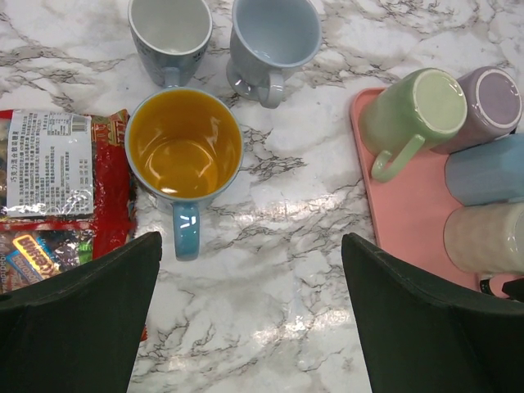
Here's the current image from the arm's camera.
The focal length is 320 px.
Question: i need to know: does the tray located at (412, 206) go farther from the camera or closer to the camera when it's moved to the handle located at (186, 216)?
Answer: Closer

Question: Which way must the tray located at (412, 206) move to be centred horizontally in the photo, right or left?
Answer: Left

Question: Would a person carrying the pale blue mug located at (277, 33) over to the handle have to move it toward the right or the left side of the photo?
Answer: Left

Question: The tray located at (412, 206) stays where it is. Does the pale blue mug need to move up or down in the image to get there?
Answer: Down

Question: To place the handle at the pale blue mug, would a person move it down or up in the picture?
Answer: Up

